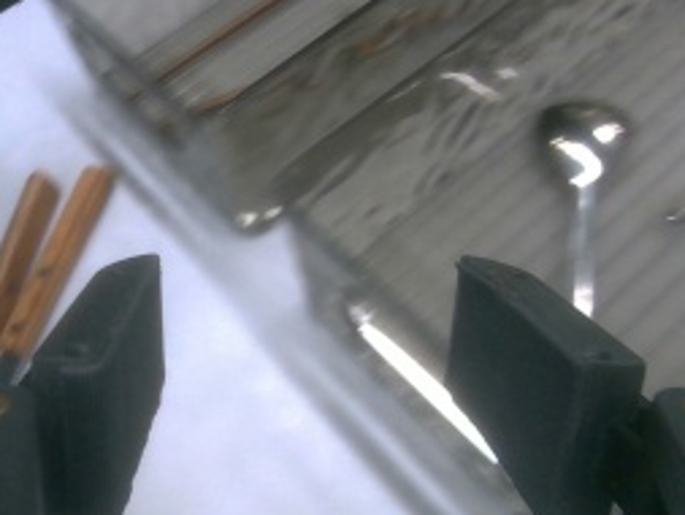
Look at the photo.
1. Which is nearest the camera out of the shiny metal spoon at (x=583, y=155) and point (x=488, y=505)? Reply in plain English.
Depth-wise, of the shiny metal spoon at (x=583, y=155) and point (x=488, y=505), the nearer is point (x=488, y=505).
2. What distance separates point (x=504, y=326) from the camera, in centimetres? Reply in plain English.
Measured from the camera, point (x=504, y=326) is 8.7cm away.
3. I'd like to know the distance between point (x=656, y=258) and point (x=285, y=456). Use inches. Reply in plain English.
Point (x=285, y=456) lies at a distance from point (x=656, y=258) of about 6.2in.
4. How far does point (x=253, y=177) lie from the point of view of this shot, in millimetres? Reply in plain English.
Point (x=253, y=177) lies at roughly 230mm from the camera.
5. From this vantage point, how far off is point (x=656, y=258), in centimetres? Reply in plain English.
Measured from the camera, point (x=656, y=258) is 24.0cm away.
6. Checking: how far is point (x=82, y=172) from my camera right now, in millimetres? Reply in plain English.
The estimated depth of point (x=82, y=172) from the camera is 271mm.
